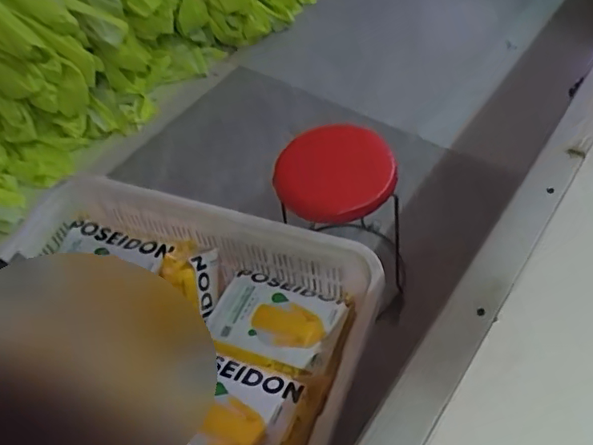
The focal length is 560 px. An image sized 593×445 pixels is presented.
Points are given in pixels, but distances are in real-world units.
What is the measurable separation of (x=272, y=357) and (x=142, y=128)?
1.061 metres

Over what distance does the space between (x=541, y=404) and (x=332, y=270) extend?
696mm

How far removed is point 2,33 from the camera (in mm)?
1512

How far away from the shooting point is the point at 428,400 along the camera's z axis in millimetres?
500

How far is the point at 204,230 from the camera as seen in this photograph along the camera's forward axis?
48.28 inches

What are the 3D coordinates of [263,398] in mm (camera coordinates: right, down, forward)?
(-60, 323, 1028)

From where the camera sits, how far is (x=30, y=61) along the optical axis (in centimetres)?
154.8

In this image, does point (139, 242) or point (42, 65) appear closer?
point (139, 242)

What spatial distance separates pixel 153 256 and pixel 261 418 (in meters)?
0.447

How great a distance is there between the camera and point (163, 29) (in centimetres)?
185.0

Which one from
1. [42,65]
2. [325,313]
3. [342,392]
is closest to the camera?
[342,392]

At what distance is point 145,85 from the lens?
6.227ft

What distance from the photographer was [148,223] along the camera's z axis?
1.273 m

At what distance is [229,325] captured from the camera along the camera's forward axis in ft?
3.890

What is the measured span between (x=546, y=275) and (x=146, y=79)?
5.274 ft

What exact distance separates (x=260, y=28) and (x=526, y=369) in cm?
187.9

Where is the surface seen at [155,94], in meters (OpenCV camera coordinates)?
(-0.504, -0.461, 2.046)

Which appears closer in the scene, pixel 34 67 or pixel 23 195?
pixel 34 67

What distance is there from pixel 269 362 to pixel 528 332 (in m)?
0.663

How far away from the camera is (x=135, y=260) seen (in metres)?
1.264

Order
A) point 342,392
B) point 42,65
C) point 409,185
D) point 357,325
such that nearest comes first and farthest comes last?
point 342,392
point 357,325
point 42,65
point 409,185

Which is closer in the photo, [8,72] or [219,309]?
[219,309]

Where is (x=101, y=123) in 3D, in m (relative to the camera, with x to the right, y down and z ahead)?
(-0.618, -0.315, 1.815)
